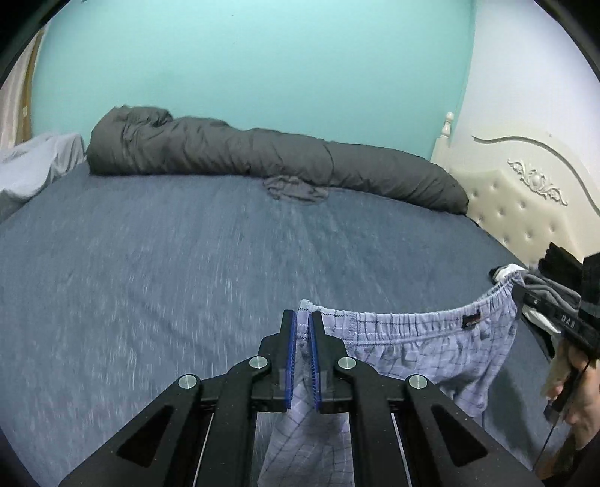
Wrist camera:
Operator: closer one? the point at (308, 239) / the point at (259, 63)
Robot: point at (308, 239)
Operator: Identify whichever of the point at (239, 101) and the point at (111, 338) lies farther from the camera.
Robot: point at (239, 101)
Operator: Between the point at (440, 284) and the point at (389, 111), what's closest to the camera?
Robot: point at (440, 284)
